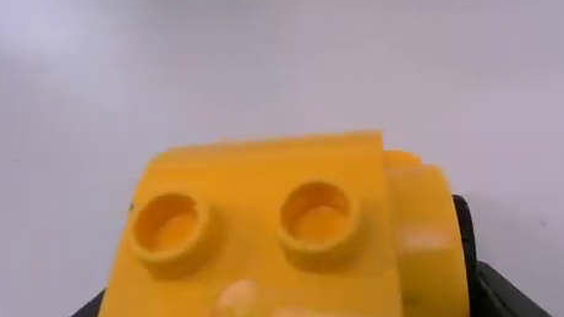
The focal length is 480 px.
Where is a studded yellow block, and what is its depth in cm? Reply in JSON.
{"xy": [282, 274], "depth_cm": 6.0}
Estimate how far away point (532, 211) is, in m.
0.112
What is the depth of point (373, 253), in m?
0.061
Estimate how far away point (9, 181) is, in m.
0.145
